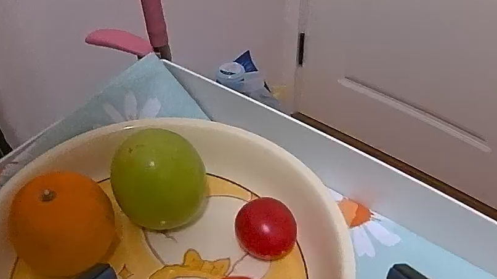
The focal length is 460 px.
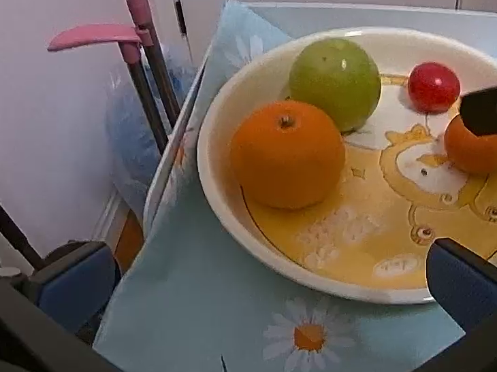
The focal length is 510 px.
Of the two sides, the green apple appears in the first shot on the left.
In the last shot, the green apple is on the right.
